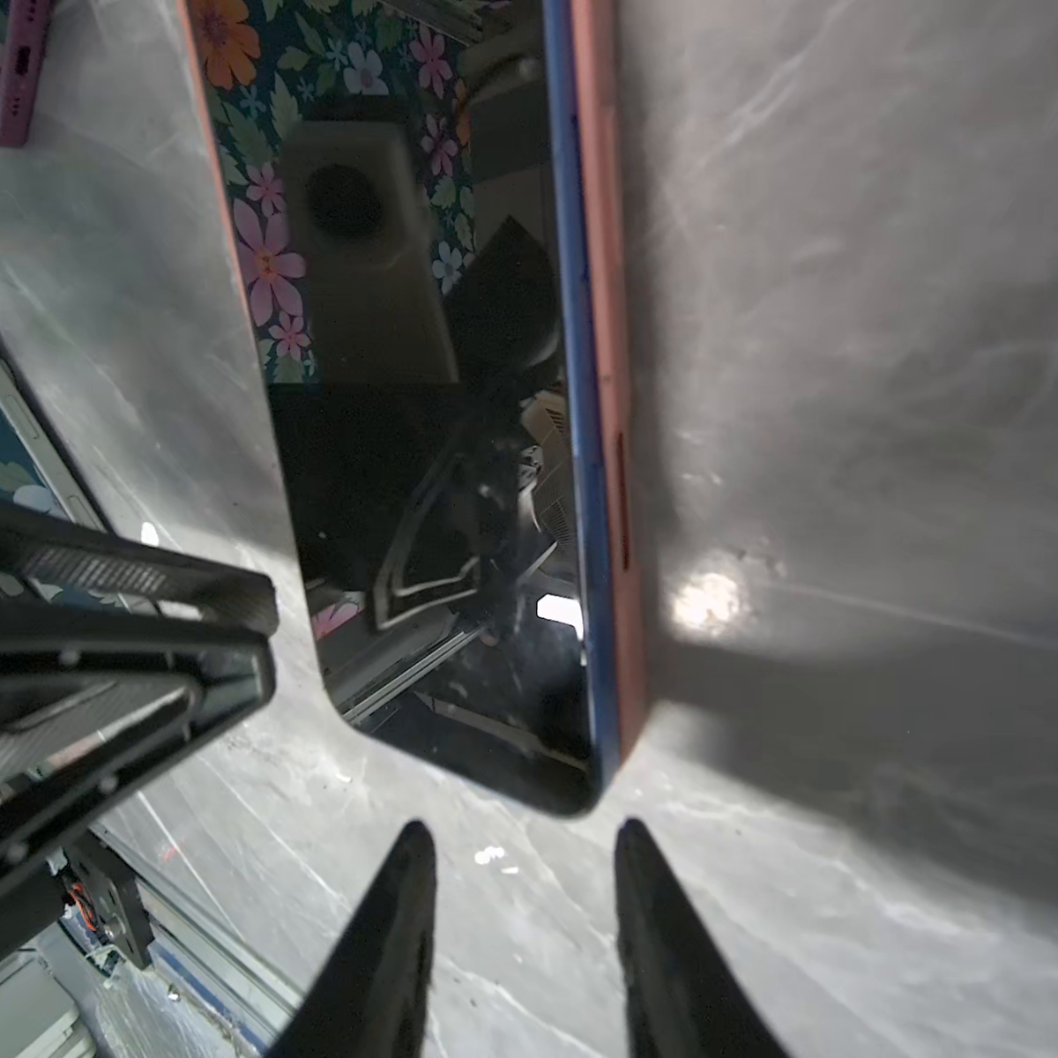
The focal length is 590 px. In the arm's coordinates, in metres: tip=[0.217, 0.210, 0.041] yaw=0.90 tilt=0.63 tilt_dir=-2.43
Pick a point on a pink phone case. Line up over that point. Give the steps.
Pink phone case: at (18, 112)
Going straight down, the gripper lands at: (547, 802)
Offset right in the image ≈ -0.177 m
Offset up in the image ≈ 0.120 m
Image right, in the arm's axes = (cos(yaw), sin(yaw)) = (cos(0.90), sin(0.90)) = (0.622, 0.783)
Image up, in the arm's axes = (-sin(yaw), cos(yaw)) = (-0.783, 0.622)
Move = offset right * image right + offset up * image up = -0.177 * (0.622, 0.783) + 0.120 * (-0.783, 0.622) = (-0.204, -0.064) m
New position = tip + move = (0.217, 0.210) + (-0.204, -0.064) = (0.013, 0.146) m
Distance to move = sqrt((-0.204)^2 + (-0.064)^2) = 0.214 m
Lined up already (within 0.02 m)? 0.214 >= 0.02, so no
